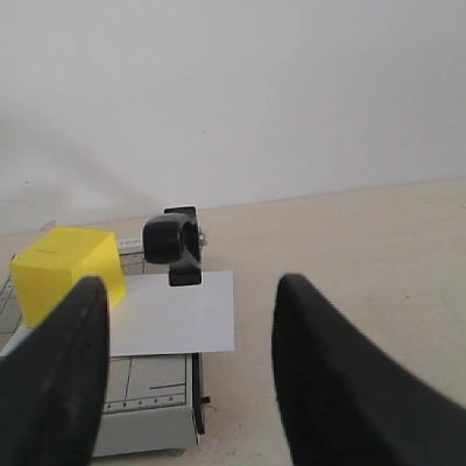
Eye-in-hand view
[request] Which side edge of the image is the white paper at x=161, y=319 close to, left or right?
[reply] left
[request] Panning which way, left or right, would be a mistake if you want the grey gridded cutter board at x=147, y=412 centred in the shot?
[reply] right
